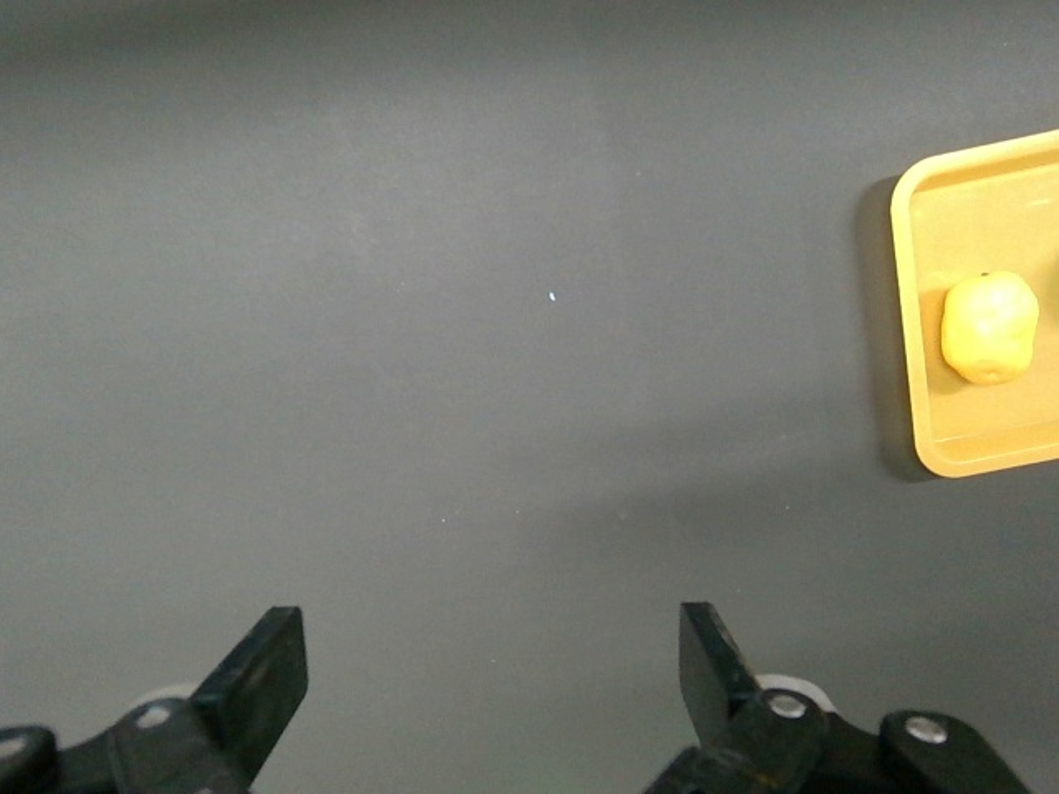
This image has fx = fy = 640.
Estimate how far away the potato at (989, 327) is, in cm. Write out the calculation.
Real span ≈ 8.9 cm
Edges: (989, 273), (989, 384)
Apparent span = 384 − 273 = 111 px
Distance = focal length × real span ÷ apparent span = 640 × 8.9 ÷ 111 = 51.3 cm
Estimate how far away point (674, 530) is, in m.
0.577
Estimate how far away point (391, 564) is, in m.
0.585
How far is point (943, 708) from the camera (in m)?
0.606
